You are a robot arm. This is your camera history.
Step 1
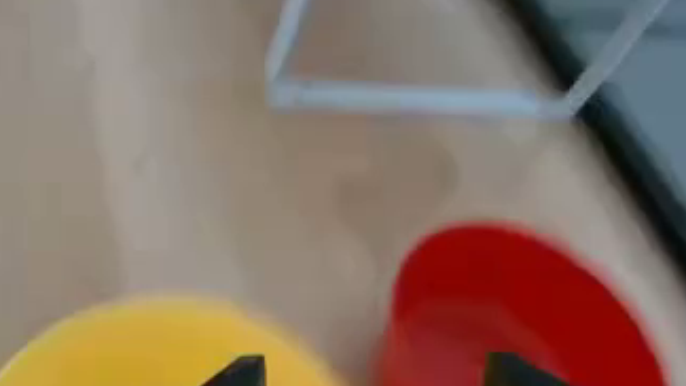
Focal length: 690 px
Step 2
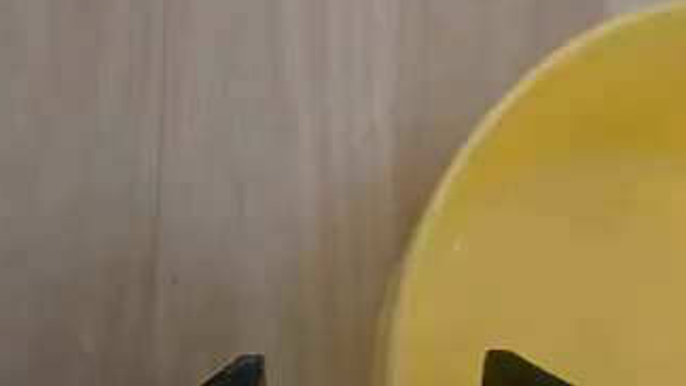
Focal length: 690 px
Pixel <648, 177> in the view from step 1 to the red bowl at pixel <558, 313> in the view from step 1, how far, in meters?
It comes to 0.150 metres.
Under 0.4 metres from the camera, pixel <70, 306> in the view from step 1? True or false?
True
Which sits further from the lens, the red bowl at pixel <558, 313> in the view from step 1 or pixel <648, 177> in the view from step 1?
Probably pixel <648, 177> in the view from step 1.
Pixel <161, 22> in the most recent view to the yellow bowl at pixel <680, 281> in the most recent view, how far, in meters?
I get 0.120 metres.
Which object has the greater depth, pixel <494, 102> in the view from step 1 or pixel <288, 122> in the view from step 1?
Pixel <494, 102> in the view from step 1 is further away.
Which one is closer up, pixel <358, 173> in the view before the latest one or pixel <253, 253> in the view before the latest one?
Pixel <253, 253> in the view before the latest one is nearer the lens.
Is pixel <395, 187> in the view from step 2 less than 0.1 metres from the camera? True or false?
False
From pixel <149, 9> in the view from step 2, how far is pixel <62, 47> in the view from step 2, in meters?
Roughly 0.018 metres.
